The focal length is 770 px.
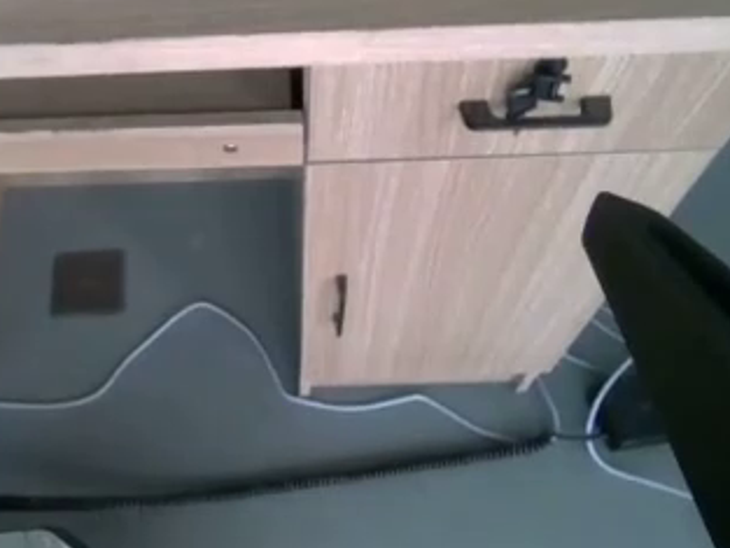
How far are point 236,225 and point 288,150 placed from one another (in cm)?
71.2

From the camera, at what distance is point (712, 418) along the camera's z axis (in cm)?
10.0

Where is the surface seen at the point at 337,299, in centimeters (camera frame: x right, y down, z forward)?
(-3.3, 2.7, 82.3)

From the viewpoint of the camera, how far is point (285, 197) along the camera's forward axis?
132.4cm

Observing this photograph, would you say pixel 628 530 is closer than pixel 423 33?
No

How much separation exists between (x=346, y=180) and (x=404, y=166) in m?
0.048

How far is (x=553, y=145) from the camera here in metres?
0.622

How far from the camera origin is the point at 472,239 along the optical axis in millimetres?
740

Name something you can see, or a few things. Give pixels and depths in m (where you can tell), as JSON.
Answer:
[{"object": "cupboard door", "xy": [460, 267], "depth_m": 0.785}, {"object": "white cord", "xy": [201, 306]}]

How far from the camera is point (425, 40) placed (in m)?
0.492

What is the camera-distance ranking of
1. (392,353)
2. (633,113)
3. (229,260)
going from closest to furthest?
(633,113)
(392,353)
(229,260)

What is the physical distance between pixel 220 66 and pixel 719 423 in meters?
0.436

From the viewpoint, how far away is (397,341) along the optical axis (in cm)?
94.0

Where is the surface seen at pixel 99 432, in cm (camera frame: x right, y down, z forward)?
(-39.3, 23.6, 108.0)

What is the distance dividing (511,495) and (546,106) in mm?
700

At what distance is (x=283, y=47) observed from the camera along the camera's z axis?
48.0 cm

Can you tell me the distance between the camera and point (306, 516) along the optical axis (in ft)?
3.490

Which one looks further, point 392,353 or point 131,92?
point 392,353
